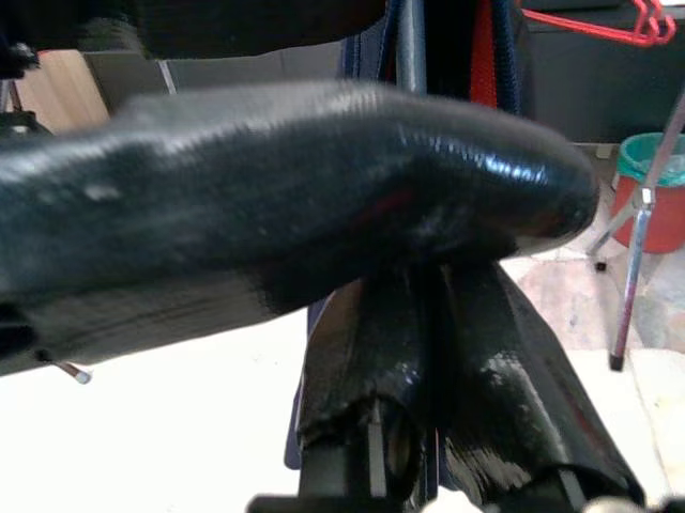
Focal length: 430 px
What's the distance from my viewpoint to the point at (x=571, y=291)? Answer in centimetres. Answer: 111.0 cm
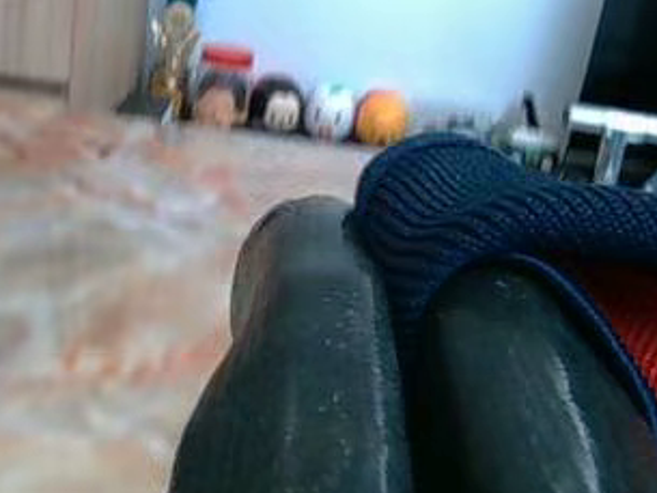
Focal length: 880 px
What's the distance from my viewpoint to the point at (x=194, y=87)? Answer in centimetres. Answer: 155.8 cm
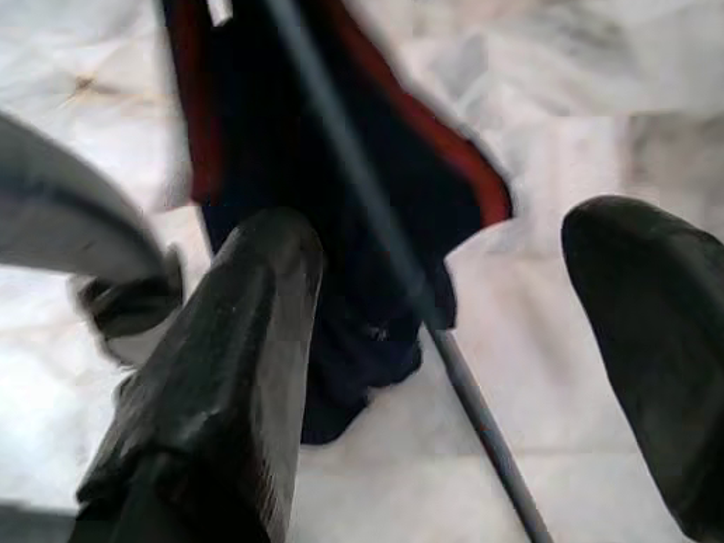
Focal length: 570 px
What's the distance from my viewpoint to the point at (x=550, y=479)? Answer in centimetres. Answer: 79.7 cm
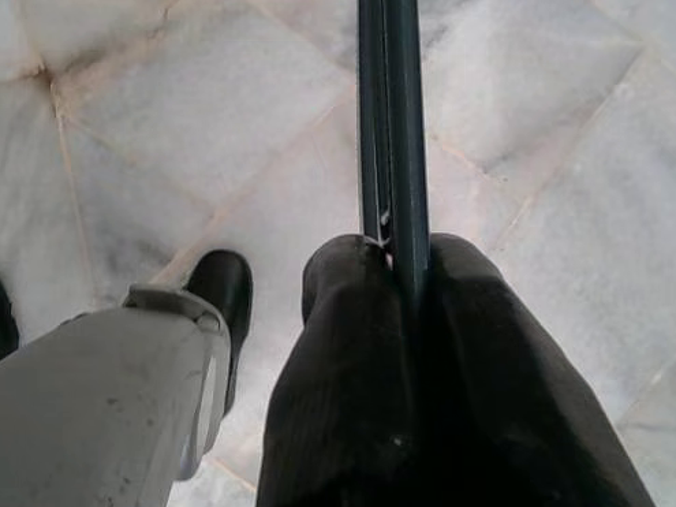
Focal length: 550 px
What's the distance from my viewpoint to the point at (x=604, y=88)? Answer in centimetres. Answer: 68.4 cm
